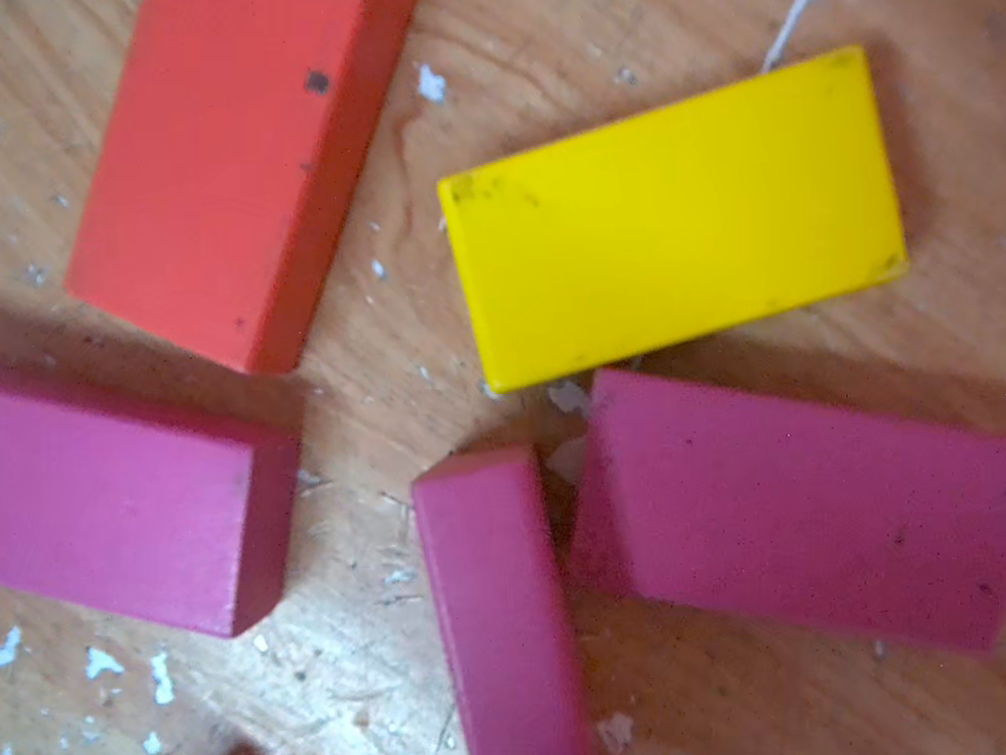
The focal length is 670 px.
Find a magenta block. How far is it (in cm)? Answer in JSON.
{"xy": [519, 663], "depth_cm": 8.5}
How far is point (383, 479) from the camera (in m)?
0.11
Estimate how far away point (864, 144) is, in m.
0.09
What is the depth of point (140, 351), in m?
0.11
